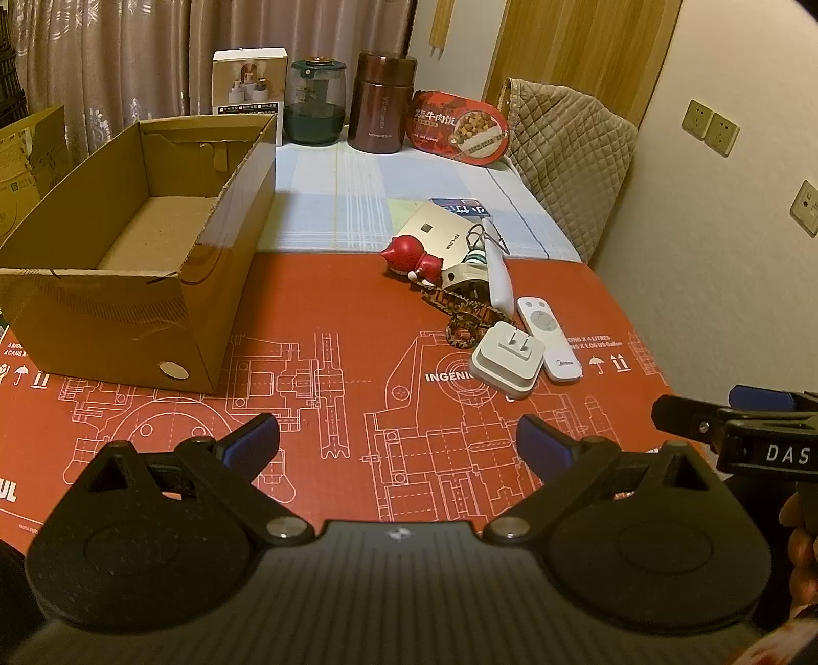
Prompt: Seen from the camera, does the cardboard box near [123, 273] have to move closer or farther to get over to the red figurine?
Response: farther

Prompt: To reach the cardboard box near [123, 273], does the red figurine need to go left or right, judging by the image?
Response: left

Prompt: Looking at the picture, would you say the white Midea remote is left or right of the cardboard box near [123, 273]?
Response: right

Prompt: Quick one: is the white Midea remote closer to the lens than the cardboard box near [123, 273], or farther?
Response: farther

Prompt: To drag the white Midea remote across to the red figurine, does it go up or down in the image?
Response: up

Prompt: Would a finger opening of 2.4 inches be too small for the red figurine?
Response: no

